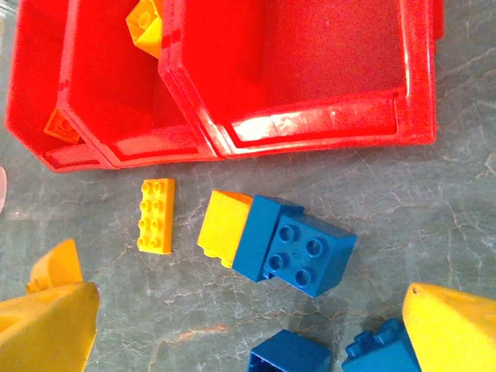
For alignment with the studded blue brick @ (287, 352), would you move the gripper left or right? right
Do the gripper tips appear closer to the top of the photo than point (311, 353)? yes
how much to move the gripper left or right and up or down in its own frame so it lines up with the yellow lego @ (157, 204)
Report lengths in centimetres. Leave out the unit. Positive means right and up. (-7.9, -5.6)
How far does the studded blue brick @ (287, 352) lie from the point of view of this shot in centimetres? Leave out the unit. 16.3
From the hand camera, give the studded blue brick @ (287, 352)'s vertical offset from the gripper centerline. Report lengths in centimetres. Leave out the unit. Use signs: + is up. -8.1
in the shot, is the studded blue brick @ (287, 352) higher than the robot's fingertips no
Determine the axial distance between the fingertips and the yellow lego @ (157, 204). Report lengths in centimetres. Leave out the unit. 15.3
